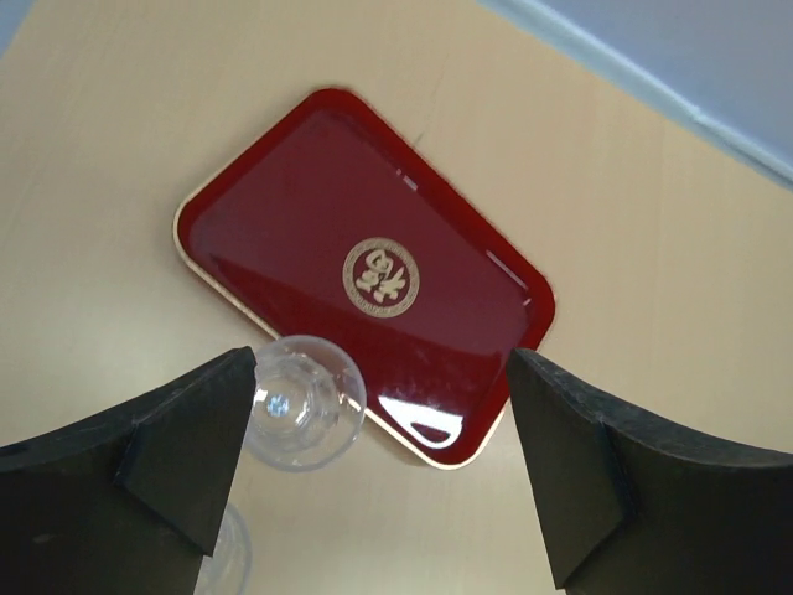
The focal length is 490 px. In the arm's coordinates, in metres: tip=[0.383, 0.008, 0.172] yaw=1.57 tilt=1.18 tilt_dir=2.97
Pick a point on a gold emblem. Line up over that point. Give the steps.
Gold emblem: at (381, 272)
Where the gripper would land: (290, 393)
Error right in the picture ≈ 0.058 m
Error up in the picture ≈ 0.083 m
Picture right, in the arm's axes = (cos(yaw), sin(yaw)) = (cos(1.57), sin(1.57)) = (0.001, 1.000)
Picture up, in the arm's axes = (-sin(yaw), cos(yaw)) = (-1.000, 0.001)
Move = error right * picture right + error up * picture up = 0.058 * (0.001, 1.000) + 0.083 * (-1.000, 0.001) = (-0.083, 0.058) m
Goal = tip + move = (0.383, 0.008) + (-0.083, 0.058) = (0.300, 0.066) m
Length of the move = sqrt((-0.083)^2 + 0.058^2) = 0.101 m
Lined up to begin with (within 0.02 m)? 0.101 >= 0.02, so no
